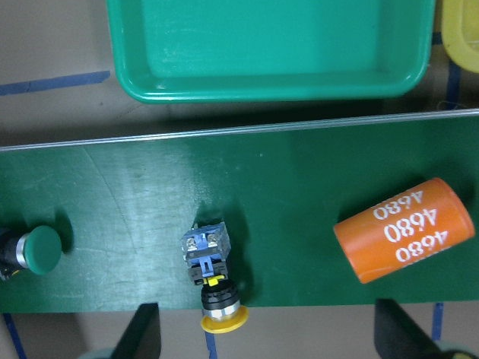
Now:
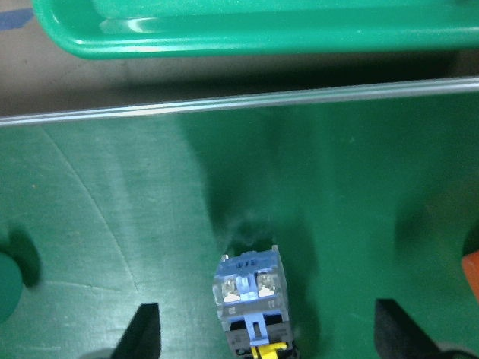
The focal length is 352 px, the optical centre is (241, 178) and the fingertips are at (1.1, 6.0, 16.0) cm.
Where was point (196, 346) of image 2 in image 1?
[174, 292]
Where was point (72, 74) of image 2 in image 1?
[132, 112]
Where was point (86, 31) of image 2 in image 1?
[145, 87]
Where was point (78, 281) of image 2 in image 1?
[98, 248]
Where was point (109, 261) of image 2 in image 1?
[118, 233]
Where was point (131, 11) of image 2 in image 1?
[173, 74]
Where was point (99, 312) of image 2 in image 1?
[110, 270]
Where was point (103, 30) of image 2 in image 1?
[155, 86]
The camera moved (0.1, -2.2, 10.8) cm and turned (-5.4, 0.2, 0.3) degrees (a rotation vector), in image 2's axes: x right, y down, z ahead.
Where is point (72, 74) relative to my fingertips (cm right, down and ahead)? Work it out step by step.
Match in image 1: (132, 112)
Lens distortion: small
Without the rotation = (132, 112) rotated by (5.4, -0.2, -0.3) degrees = (128, 77)
Shift in x = 128 - 72 = 56 px
Pixels from centre = 128 - 241 = -113 px
Depth = (focal length × move right - pixels from centre × move ahead) / shift = (352 × 0.1 - (-113) × 10.8) / 56 = (35.2 - (-1220.4)) / 56 = 1255.6 / 56 = 22.4 cm
Right of the camera = (x - centre x) × depth / focal length = (72 - 241) × 22.4 / 352 = -10.8 cm
Down from the camera = (y - centre y) × depth / focal length = (74 - 178) × 22.4 / 352 = -6.6 cm
Offset = (right, down, depth) - fingertips = (-10.8, -6.6, 22.4) - (1.1, 6.0, 16.0) = (-11.9, -12.6, 6.4) cm
Between the fingers? no
